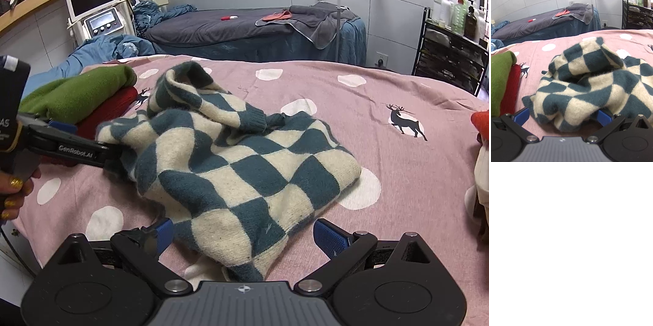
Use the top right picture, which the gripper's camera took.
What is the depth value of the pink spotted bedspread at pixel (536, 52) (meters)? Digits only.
0.47
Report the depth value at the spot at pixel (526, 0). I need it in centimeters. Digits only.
122
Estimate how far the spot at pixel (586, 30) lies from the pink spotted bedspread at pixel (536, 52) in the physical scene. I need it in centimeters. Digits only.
62
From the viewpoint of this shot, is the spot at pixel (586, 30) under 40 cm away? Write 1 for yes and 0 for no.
0
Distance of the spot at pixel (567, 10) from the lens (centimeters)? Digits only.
81
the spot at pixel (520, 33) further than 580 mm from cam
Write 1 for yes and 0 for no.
1
